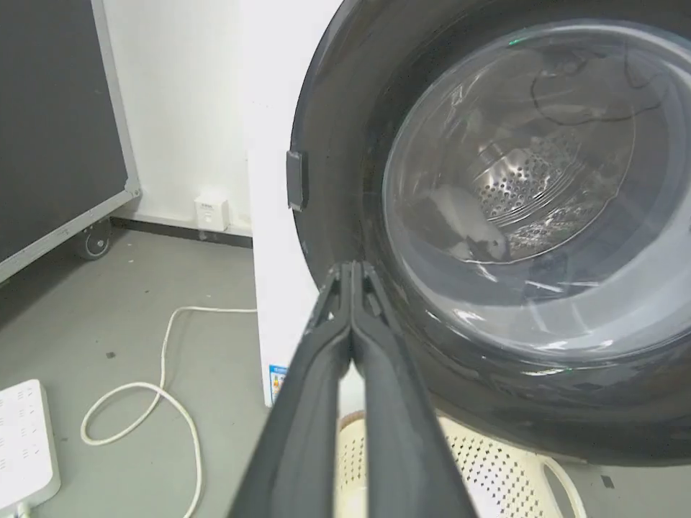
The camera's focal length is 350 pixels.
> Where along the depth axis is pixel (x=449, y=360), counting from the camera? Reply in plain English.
The range from the camera to pixel (x=449, y=360) is 16.9in.
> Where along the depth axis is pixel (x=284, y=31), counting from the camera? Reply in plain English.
The range from the camera to pixel (x=284, y=31) is 12.8in.
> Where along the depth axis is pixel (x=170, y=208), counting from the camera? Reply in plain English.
The range from the camera to pixel (x=170, y=208) is 45.4in.
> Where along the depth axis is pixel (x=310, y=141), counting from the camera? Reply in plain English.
The range from the camera to pixel (x=310, y=141) is 13.7in.
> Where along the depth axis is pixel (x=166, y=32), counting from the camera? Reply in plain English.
The range from the camera to pixel (x=166, y=32) is 34.3in.
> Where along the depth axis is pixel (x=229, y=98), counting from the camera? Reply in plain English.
The range from the camera to pixel (x=229, y=98) is 36.8in.
